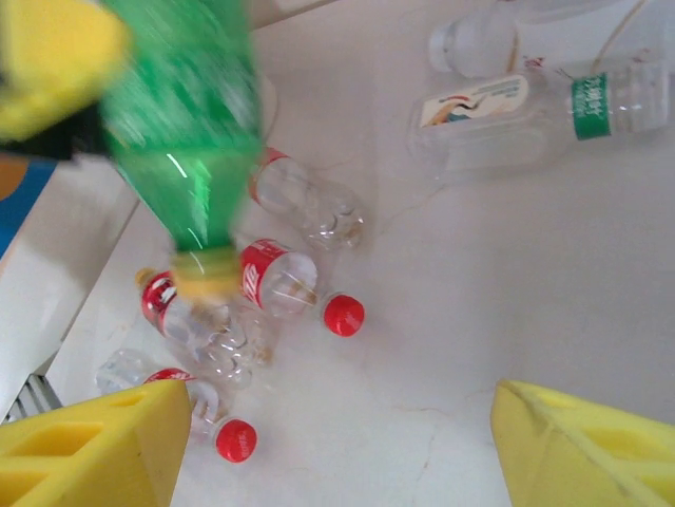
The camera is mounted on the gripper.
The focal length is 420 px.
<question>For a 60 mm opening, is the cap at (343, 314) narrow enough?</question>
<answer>Yes.</answer>
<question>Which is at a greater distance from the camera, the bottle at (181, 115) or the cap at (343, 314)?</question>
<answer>My answer is the cap.</answer>
